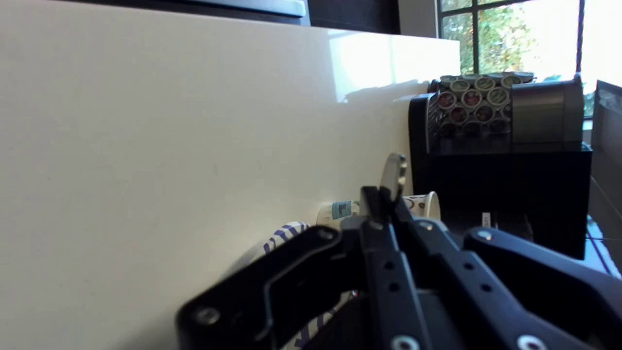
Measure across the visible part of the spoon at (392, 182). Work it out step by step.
Real size ≈ 2.2 cm
Endpoints: (388, 204), (399, 153)
Size in pixels = √((399 − 388)² + (204 − 153)²) = 52 px
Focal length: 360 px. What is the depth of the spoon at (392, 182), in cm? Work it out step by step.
Distance from the camera = focal length × real size / size in pixels = 360 × 2.2 / 52 = 15.2 cm
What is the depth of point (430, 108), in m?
0.78
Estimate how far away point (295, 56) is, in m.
0.34
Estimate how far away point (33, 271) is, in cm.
14.4
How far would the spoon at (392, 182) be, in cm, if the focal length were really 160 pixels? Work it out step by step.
Distance from the camera = focal length × real size / size in pixels = 160 × 2.2 / 52 = 6.8 cm
